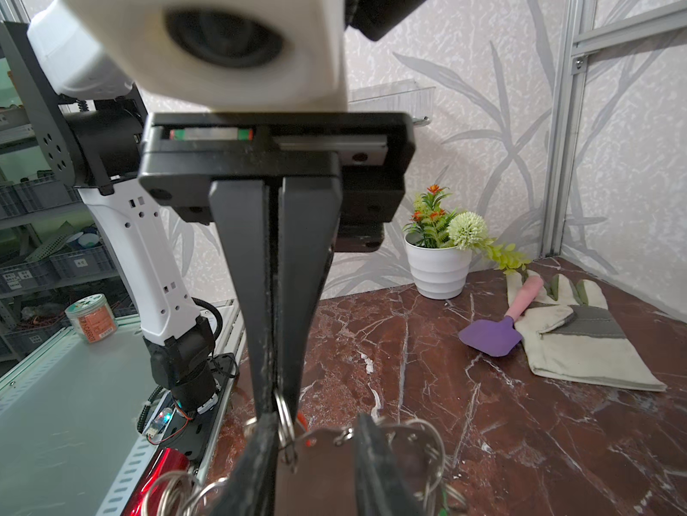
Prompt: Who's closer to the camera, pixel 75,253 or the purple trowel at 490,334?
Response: The purple trowel at 490,334

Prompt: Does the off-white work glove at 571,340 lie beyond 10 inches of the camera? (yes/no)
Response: Yes

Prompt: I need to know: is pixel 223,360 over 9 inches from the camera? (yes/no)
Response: Yes

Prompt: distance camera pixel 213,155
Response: 3.8 inches

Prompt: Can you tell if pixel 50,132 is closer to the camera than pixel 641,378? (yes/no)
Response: Yes

